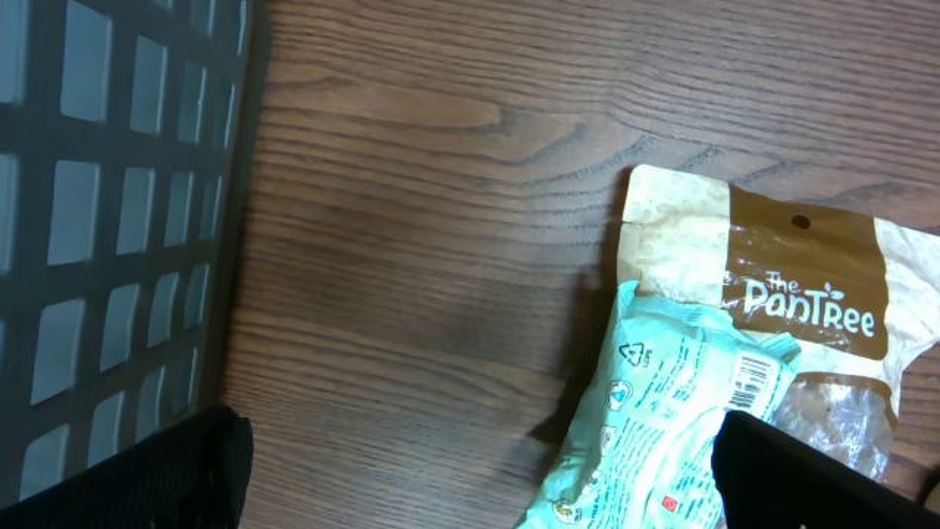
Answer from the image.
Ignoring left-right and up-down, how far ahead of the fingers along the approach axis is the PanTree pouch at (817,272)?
104 millimetres
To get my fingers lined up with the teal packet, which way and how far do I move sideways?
81 millimetres to the right
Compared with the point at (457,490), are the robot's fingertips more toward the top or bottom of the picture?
top
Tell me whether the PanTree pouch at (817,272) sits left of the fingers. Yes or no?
no
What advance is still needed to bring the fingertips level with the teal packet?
74 millimetres
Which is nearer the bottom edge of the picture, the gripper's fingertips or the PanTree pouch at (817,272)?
the gripper's fingertips
